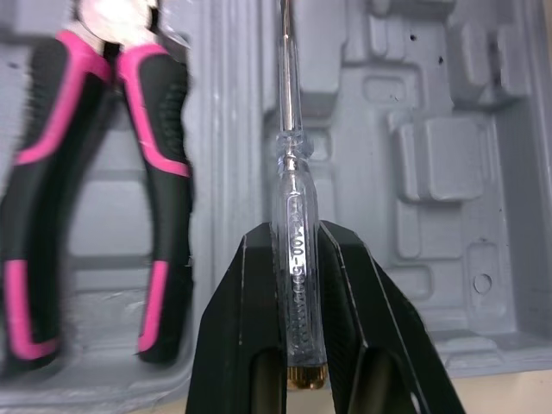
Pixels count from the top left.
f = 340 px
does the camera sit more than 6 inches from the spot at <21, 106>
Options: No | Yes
No
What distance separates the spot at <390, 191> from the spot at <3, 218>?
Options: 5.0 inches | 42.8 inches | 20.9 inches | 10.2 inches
5.0 inches
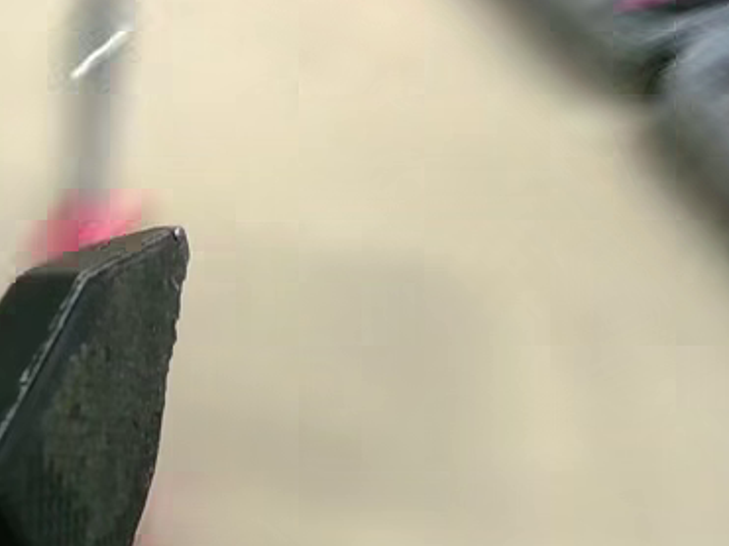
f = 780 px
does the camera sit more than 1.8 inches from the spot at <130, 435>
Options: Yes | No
Yes
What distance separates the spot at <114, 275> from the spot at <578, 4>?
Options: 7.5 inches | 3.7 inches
7.5 inches
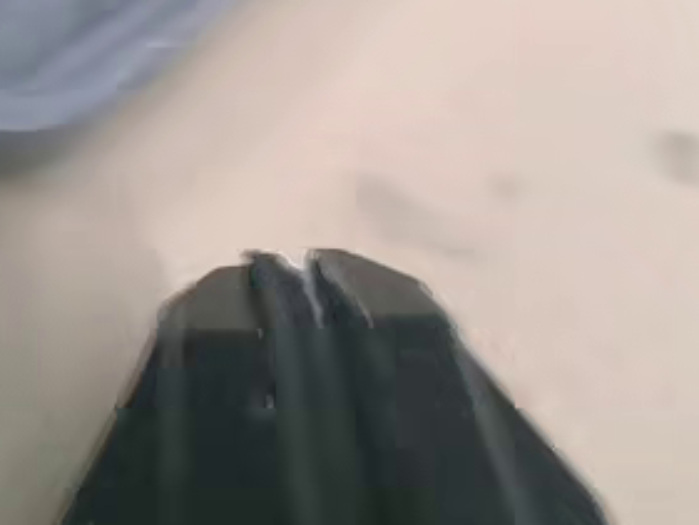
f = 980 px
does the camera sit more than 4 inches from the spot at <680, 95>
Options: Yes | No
Yes
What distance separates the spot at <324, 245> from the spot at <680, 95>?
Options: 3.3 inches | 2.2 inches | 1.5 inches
2.2 inches
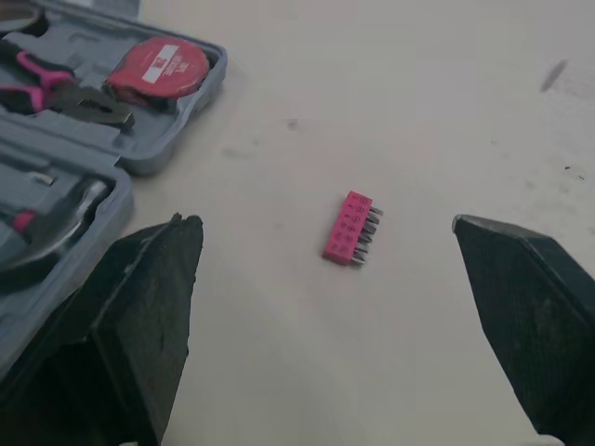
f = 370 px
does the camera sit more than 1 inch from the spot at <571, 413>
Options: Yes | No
Yes
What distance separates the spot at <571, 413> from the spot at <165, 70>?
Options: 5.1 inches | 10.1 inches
10.1 inches
